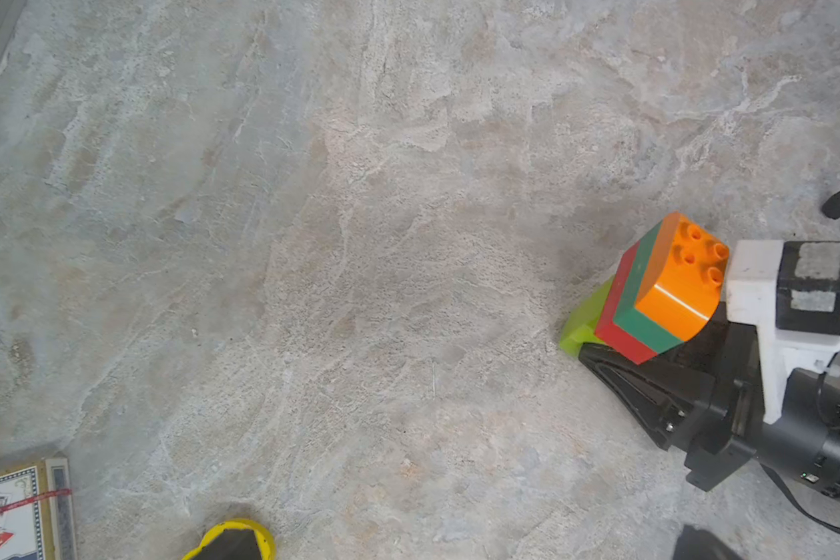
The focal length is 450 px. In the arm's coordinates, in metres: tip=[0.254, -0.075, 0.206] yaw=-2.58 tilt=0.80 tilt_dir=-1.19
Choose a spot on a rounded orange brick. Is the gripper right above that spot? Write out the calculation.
Rounded orange brick: pixel (677, 286)
Going straight down, the gripper lands at: (411, 482)
Offset right in the picture ≈ 0.114 m
Offset up in the picture ≈ 0.085 m
Picture right, in the arm's axes = (cos(yaw), sin(yaw)) = (cos(-2.58), sin(-2.58)) = (-0.846, -0.533)
Picture up, in the arm's axes = (-sin(yaw), cos(yaw)) = (0.533, -0.846)
Move = offset right · picture right + offset up · picture up = 0.114 · (-0.846, -0.533) + 0.085 · (0.533, -0.846) = (-0.051, -0.133) m
Goal = tip + move = (0.254, -0.075) + (-0.051, -0.133) = (0.203, -0.208) m
Distance to move = √((-0.051)² + (-0.133)²) = 0.142 m
Lined up (within 0.02 m)? 0.142 ≥ 0.02, so no
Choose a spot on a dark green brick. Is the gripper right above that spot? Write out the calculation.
Dark green brick: pixel (657, 335)
Going straight down, the gripper lands at: (411, 482)
Offset right in the picture ≈ 0.115 m
Offset up in the picture ≈ 0.068 m
Picture right, in the arm's axes = (cos(yaw), sin(yaw)) = (cos(-2.58), sin(-2.58)) = (-0.846, -0.533)
Picture up, in the arm's axes = (-sin(yaw), cos(yaw)) = (0.533, -0.846)
Move = offset right · picture right + offset up · picture up = 0.115 · (-0.846, -0.533) + 0.068 · (0.533, -0.846) = (-0.061, -0.119) m
Goal = tip + move = (0.254, -0.075) + (-0.061, -0.119) = (0.193, -0.194) m
Distance to move = √((-0.061)² + (-0.119)²) = 0.134 m
Lined up (within 0.02 m)? 0.134 ≥ 0.02, so no
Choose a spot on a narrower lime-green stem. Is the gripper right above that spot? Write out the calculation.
Narrower lime-green stem: pixel (580, 325)
Going straight down, the gripper lands at: (411, 482)
Offset right in the picture ≈ 0.103 m
Offset up in the picture ≈ 0.089 m
Picture right, in the arm's axes = (cos(yaw), sin(yaw)) = (cos(-2.58), sin(-2.58)) = (-0.846, -0.533)
Picture up, in the arm's axes = (-sin(yaw), cos(yaw)) = (0.533, -0.846)
Move = offset right · picture right + offset up · picture up = 0.103 · (-0.846, -0.533) + 0.089 · (0.533, -0.846) = (-0.040, -0.130) m
Goal = tip + move = (0.254, -0.075) + (-0.040, -0.130) = (0.214, -0.205) m
Distance to move = √((-0.040)² + (-0.130)²) = 0.136 m
Lined up (within 0.02 m)? 0.136 ≥ 0.02, so no
